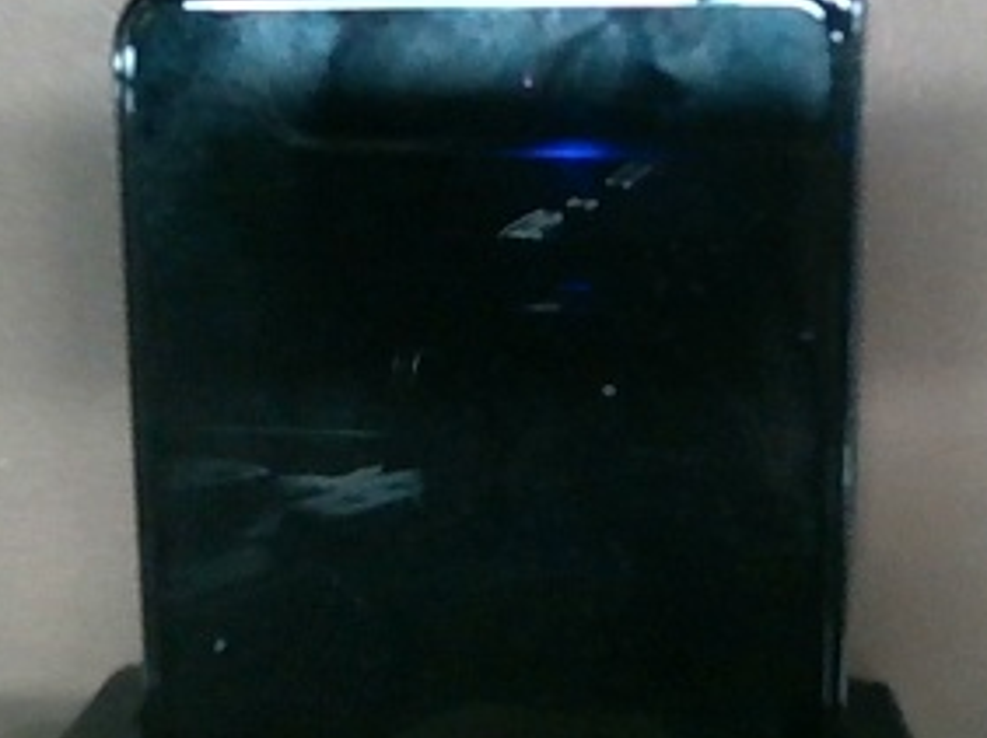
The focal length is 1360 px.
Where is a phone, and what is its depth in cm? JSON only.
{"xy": [495, 243], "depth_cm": 12.6}
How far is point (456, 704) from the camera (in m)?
0.133
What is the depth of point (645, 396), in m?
0.128
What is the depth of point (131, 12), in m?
0.126
